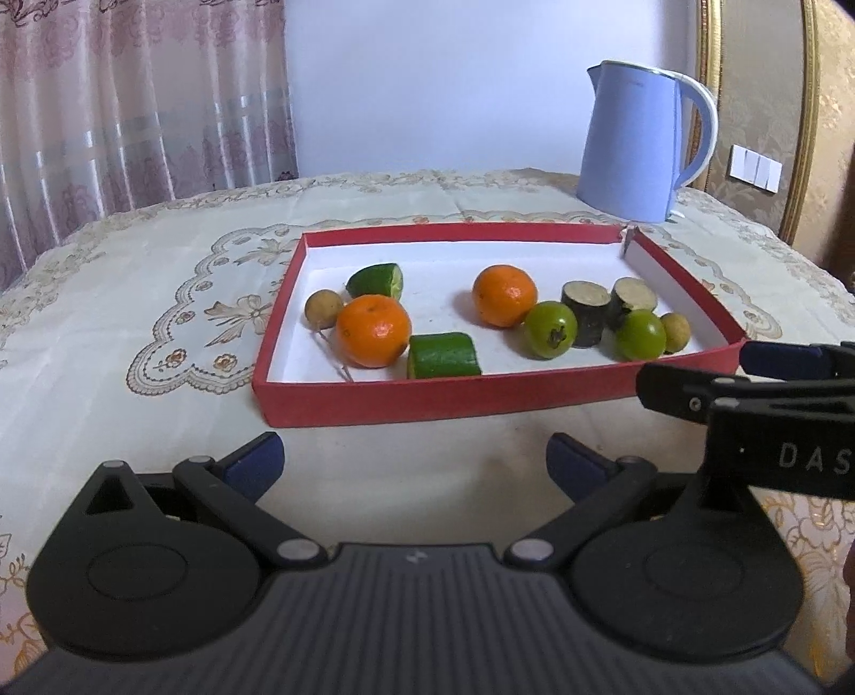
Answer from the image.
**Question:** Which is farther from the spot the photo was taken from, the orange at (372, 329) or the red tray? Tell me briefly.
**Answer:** The orange is deeper.

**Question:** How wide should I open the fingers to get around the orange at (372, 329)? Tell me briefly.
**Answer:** My estimate is 0.043 m.

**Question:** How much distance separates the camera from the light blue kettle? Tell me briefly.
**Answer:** The light blue kettle sits about 0.464 m away.

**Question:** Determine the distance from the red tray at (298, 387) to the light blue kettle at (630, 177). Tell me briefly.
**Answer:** Best guess: 0.516 m.

